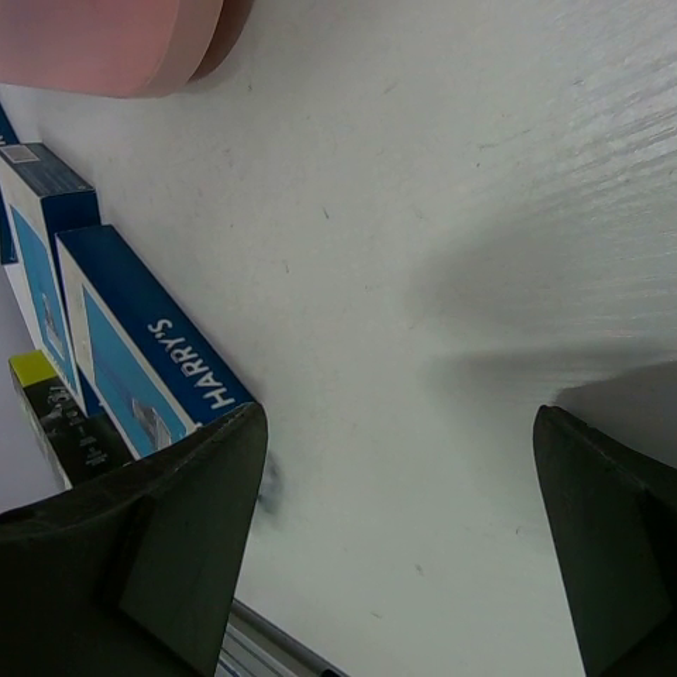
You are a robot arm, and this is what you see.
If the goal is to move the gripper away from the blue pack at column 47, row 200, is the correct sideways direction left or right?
right
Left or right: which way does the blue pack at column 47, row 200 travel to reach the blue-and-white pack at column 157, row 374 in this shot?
right
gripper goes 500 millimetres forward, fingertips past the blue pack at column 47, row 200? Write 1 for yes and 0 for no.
1
